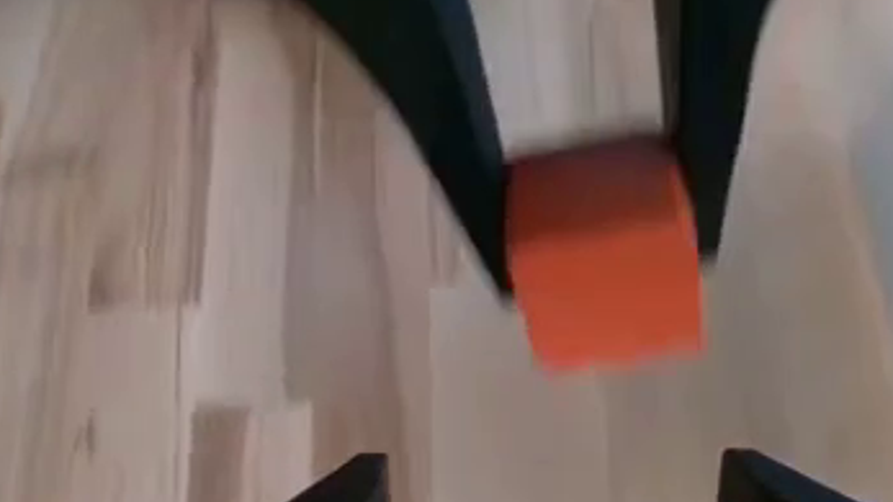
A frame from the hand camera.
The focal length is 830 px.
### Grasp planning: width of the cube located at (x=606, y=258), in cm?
approx. 3.3 centimetres

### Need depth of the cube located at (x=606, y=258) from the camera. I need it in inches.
approx. 5.8 inches

